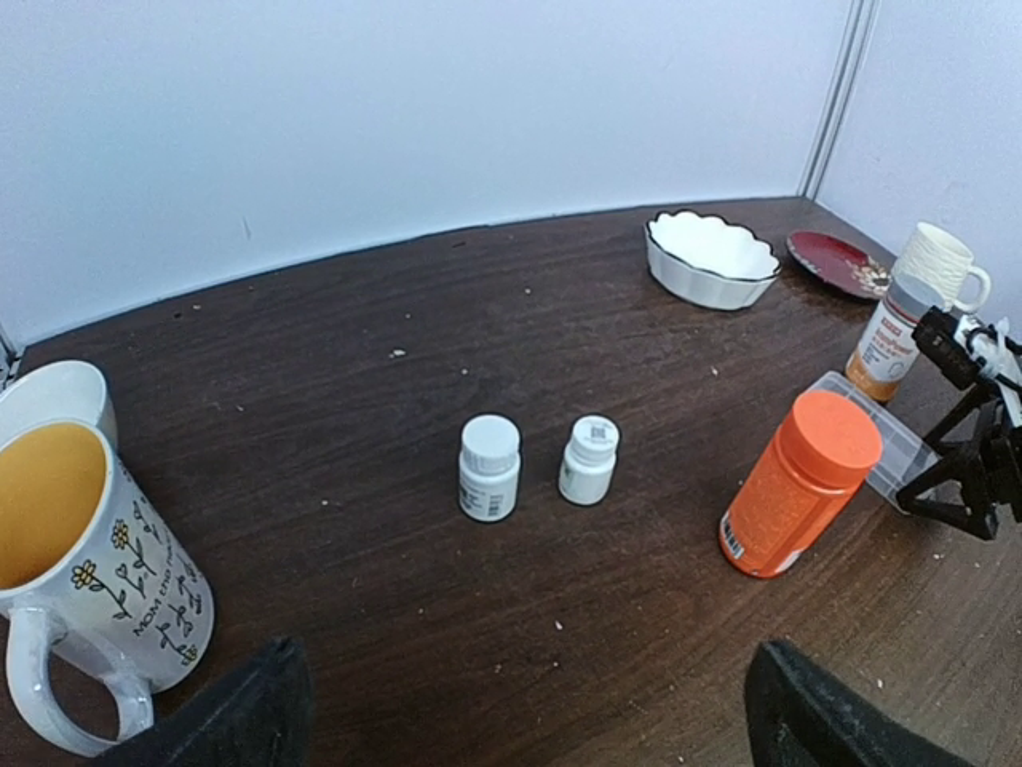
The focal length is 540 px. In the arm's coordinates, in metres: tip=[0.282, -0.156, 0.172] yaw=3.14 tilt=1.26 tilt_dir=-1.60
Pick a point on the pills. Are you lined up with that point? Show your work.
Pills: pixel (395, 352)
Where the gripper would land if it went straight down: below the picture
Gap right in the picture ≈ -0.092 m
Gap up in the picture ≈ 0.288 m
Picture right, in the arm's axes = (cos(yaw), sin(yaw)) = (cos(3.14), sin(3.14)) = (-1.000, 0.002)
Picture up, in the arm's axes = (-sin(yaw), cos(yaw)) = (-0.002, -1.000)
Move = gap right × picture right + gap up × picture up = -0.092 × (-1.000, 0.002) + 0.288 × (-0.002, -1.000) = (0.091, -0.288) m
Goal = tip + move = (0.282, -0.156) + (0.091, -0.288) = (0.373, -0.444) m
Length of the move = √(0.091² + (-0.288)²) = 0.302 m
Lined up (within 0.02 m)? 0.302 ≥ 0.02, so no
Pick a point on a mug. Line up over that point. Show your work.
Mug: pixel (80, 560)
Where the gripper would land if it went straight down: below the picture
Gap right in the picture ≈ -0.154 m
Gap up in the picture ≈ 0.030 m
Picture right, in the arm's axes = (cos(yaw), sin(yaw)) = (cos(3.14), sin(3.14)) = (-1.000, 0.002)
Picture up, in the arm's axes = (-sin(yaw), cos(yaw)) = (-0.002, -1.000)
Move = gap right × picture right + gap up × picture up = -0.154 × (-1.000, 0.002) + 0.030 × (-0.002, -1.000) = (0.154, -0.030) m
Goal = tip + move = (0.282, -0.156) + (0.154, -0.030) = (0.436, -0.186) m
Length of the move = √(0.154² + (-0.030)²) = 0.157 m
Lined up before the move (within 0.02 m)? 0.157 ≥ 0.02, so no
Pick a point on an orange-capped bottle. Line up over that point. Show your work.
Orange-capped bottle: pixel (794, 488)
Where the gripper would land if it went straight down: below the picture
Gap right in the picture ≈ 0.134 m
Gap up in the picture ≈ 0.113 m
Picture right, in the arm's axes = (cos(yaw), sin(yaw)) = (cos(3.14), sin(3.14)) = (-1.000, 0.002)
Picture up, in the arm's axes = (-sin(yaw), cos(yaw)) = (-0.002, -1.000)
Move = gap right × picture right + gap up × picture up = 0.134 × (-1.000, 0.002) + 0.113 × (-0.002, -1.000) = (-0.134, -0.113) m
Goal = tip + move = (0.282, -0.156) + (-0.134, -0.113) = (0.148, -0.269) m
Length of the move = √((-0.134)² + (-0.113)²) = 0.175 m
Lined up before the move (within 0.02 m)? 0.175 ≥ 0.02, so no
